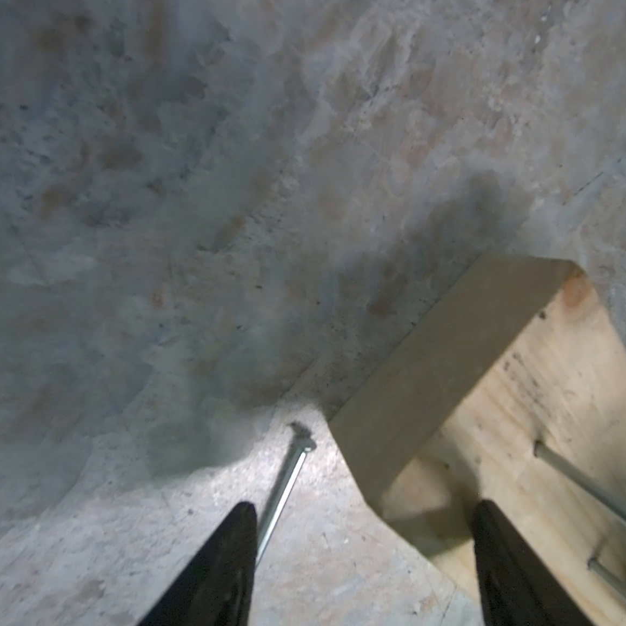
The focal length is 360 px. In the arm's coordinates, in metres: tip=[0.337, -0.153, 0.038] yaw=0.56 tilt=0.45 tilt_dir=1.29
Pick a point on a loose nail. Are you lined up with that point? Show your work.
Loose nail: pixel (280, 491)
Where the gripper would land: (333, 453)
Error right in the picture ≈ -0.018 m
Error up in the picture ≈ -0.009 m
Picture right, in the arm's axes = (cos(yaw), sin(yaw)) = (cos(0.56), sin(0.56)) = (0.847, 0.531)
Picture up, in the arm's axes = (-sin(yaw), cos(yaw)) = (-0.531, 0.847)
Move = error right × picture right + error up × picture up = -0.018 × (0.847, 0.531) + (-0.009) × (-0.531, 0.847) = (-0.010, -0.017) m
New position = tip + move = (0.337, -0.153) + (-0.010, -0.017) = (0.327, -0.170) m
Distance to move = √((-0.010)² + (-0.017)²) = 0.01972 m
Lined up (within 0.02 m)? 0.01972 < 0.02, so yes
